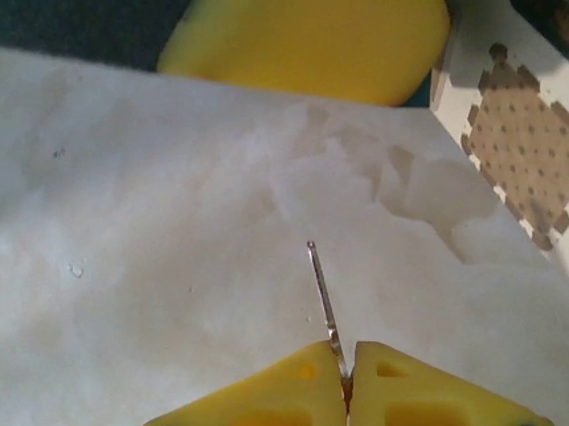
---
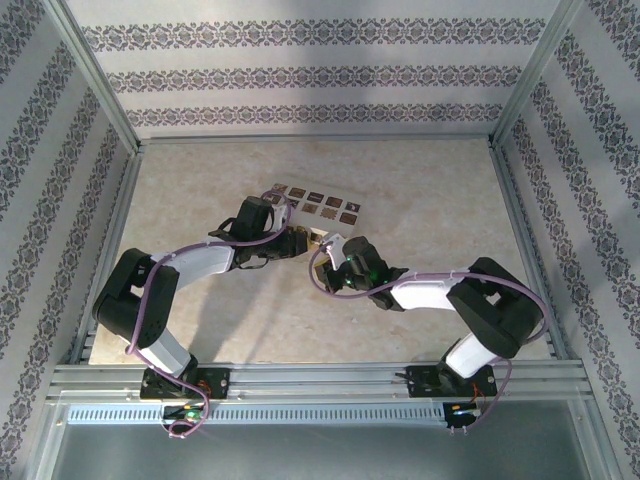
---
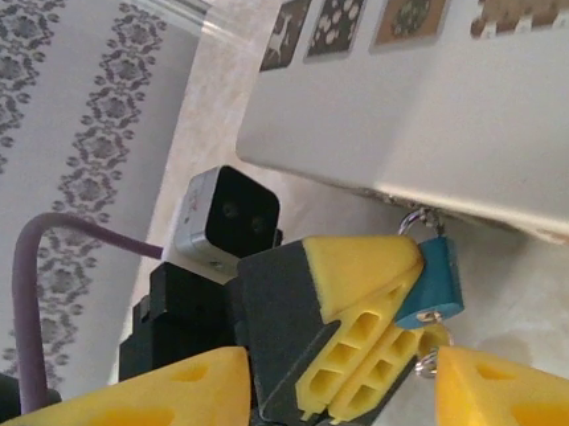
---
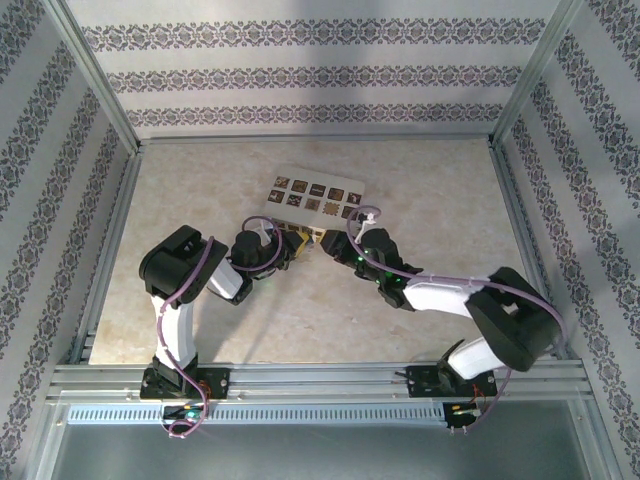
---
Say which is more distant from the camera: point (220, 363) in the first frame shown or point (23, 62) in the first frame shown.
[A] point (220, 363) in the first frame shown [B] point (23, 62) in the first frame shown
[B]
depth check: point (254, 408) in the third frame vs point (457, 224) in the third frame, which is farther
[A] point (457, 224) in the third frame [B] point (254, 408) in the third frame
[A]
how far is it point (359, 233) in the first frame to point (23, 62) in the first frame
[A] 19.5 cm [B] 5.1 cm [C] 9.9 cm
[A]
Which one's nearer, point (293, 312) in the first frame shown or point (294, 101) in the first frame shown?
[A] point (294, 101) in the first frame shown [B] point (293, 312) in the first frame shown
[B]
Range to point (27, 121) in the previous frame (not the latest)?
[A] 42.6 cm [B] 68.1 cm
[B]
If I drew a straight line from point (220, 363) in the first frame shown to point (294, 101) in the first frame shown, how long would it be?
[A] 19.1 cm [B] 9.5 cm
[B]
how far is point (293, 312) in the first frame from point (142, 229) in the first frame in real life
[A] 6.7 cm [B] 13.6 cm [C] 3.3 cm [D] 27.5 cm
[A]
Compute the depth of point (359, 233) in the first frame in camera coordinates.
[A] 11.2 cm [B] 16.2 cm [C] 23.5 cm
[B]
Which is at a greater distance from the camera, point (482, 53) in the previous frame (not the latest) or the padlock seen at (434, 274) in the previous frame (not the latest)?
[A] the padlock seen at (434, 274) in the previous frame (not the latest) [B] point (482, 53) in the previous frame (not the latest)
[A]
